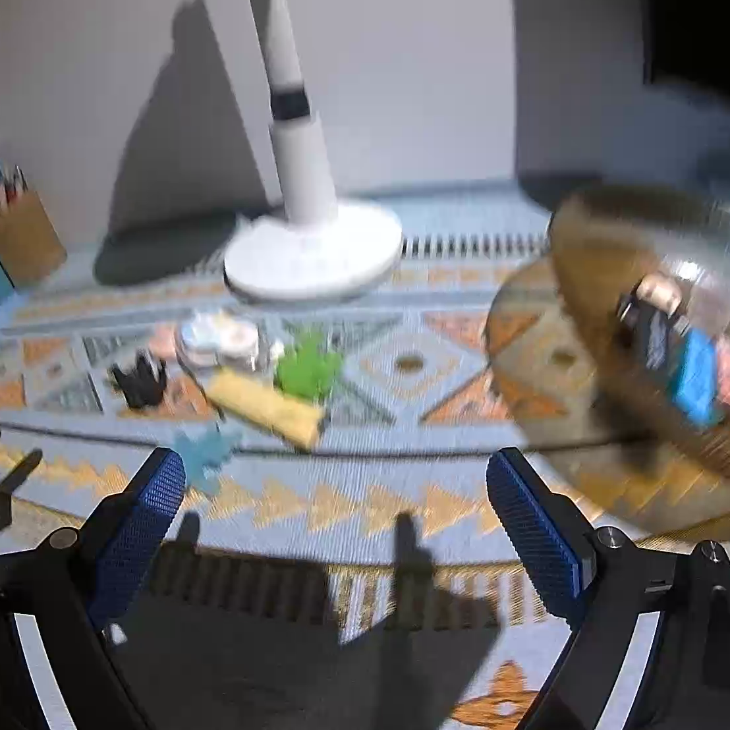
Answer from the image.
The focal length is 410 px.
[request] Imagine someone sliding the brown bowl at (592,388) over to the yellow bar at (266,408). Right or left, in the image? Return JSON.
[reply] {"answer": "left"}
[request] For grasp planning: is the width of the yellow bar at (266,408) more than 0.059 m? Return JSON.
[reply] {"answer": false}
